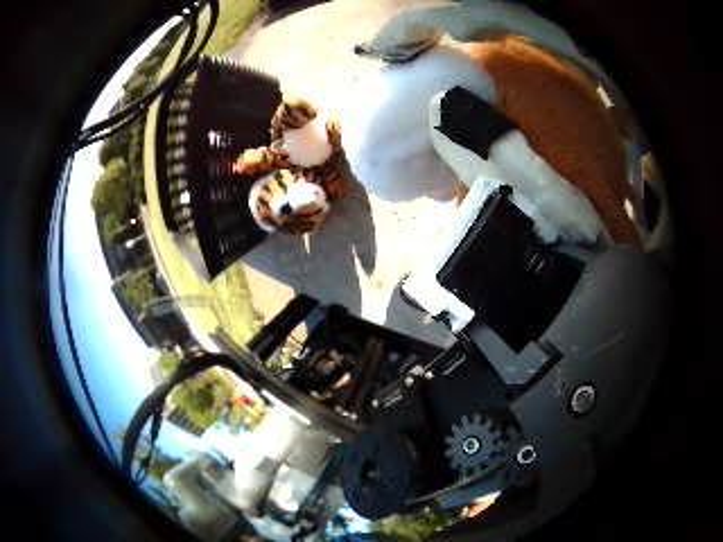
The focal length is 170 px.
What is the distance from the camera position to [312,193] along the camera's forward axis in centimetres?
16.4

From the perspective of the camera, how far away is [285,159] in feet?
0.507

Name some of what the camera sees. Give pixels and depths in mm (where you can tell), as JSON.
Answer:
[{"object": "grey table", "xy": [373, 260], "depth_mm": 255}, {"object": "striped tiger plush", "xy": [294, 177], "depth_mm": 160}, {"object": "black slatted container", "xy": [222, 159]}]

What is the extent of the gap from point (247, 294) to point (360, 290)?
1.974m

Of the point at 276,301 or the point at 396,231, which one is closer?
the point at 396,231

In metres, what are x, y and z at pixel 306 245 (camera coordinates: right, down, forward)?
(-0.095, -0.039, 0.294)

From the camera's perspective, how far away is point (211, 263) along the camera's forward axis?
0.689 ft

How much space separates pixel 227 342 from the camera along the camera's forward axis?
358mm

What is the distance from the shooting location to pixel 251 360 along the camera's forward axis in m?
0.339

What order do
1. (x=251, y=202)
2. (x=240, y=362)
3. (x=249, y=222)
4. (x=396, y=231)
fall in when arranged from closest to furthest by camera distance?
(x=251, y=202) → (x=396, y=231) → (x=249, y=222) → (x=240, y=362)

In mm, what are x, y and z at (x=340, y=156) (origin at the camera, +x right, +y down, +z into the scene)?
(-26, -140, 195)

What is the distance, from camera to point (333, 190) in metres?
0.203

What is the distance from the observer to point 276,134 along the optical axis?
0.135m

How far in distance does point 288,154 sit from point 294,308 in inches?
14.84

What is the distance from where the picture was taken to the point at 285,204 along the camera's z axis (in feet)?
0.557

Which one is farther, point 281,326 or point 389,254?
point 281,326

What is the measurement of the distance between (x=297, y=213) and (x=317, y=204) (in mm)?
26

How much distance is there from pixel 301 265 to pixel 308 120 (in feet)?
0.822
